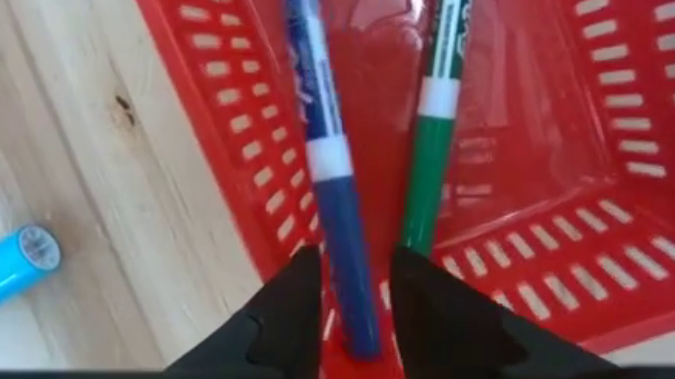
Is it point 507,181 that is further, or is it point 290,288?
point 507,181

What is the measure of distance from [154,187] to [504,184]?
4.49 inches

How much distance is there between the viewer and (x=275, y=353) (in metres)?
0.063

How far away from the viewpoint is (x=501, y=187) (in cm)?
16.2

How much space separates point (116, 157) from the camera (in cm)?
16.3

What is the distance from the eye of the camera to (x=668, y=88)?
12.8 centimetres

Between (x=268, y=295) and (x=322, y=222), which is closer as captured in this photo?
(x=268, y=295)

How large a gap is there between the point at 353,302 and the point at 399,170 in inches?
2.03

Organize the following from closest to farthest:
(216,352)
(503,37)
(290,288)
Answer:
(216,352), (290,288), (503,37)

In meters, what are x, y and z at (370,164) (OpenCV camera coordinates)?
(0.010, -0.008, 0.161)

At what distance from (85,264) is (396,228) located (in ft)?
0.355

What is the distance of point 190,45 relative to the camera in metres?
0.109

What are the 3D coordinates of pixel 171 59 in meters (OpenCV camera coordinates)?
(-0.035, -0.028, 0.104)

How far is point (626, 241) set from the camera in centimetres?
13.6

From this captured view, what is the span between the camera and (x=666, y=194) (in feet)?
0.460

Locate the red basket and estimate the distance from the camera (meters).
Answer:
(615,128), 0.153 meters

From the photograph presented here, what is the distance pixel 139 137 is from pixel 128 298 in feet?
0.187

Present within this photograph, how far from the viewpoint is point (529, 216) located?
0.529ft
